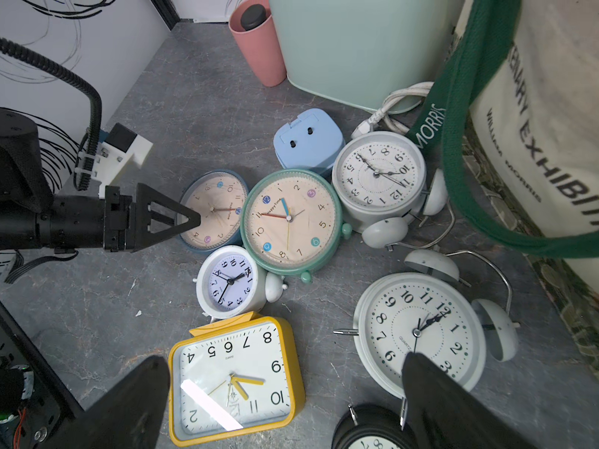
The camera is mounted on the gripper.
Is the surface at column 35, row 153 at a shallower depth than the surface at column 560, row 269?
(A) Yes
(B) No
A
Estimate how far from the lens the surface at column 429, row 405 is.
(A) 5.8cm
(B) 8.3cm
B
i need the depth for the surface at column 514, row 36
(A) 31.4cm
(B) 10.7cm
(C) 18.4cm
C
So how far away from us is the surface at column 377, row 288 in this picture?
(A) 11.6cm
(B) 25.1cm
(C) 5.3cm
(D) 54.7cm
B
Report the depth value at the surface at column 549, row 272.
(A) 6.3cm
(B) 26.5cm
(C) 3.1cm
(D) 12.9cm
B
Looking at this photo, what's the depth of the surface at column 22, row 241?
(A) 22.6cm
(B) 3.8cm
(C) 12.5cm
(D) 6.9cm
A
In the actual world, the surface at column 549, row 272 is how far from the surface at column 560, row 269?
1.8cm
